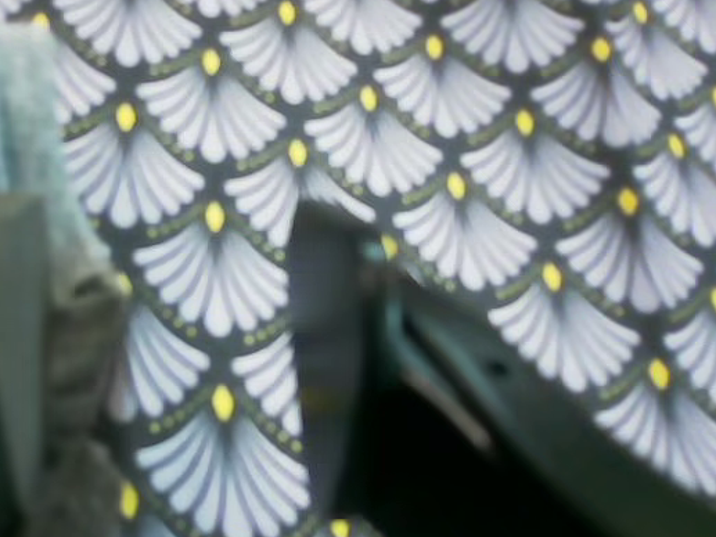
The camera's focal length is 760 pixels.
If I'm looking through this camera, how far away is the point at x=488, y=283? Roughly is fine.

0.18m

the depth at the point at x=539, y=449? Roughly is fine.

0.07m

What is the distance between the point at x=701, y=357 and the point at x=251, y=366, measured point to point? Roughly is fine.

0.10m

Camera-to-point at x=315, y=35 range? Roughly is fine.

0.19m

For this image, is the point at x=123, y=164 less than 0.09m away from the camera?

No

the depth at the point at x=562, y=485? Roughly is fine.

0.07m

